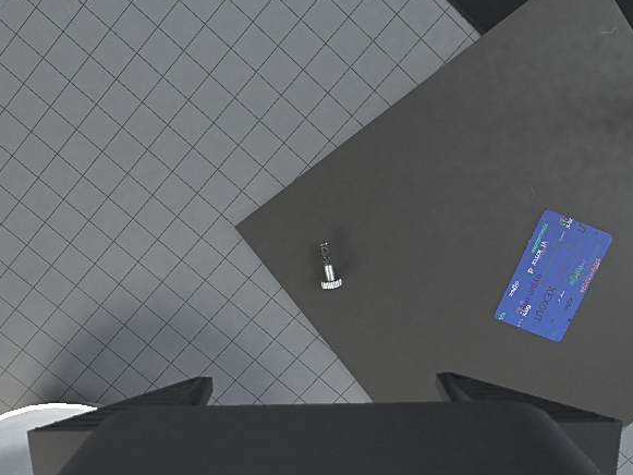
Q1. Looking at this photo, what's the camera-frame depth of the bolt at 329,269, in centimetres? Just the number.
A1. 30.2

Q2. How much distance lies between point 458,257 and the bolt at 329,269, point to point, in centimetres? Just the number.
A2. 9.3

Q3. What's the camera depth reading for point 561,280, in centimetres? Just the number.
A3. 30.9

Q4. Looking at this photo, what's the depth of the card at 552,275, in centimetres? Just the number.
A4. 30.9

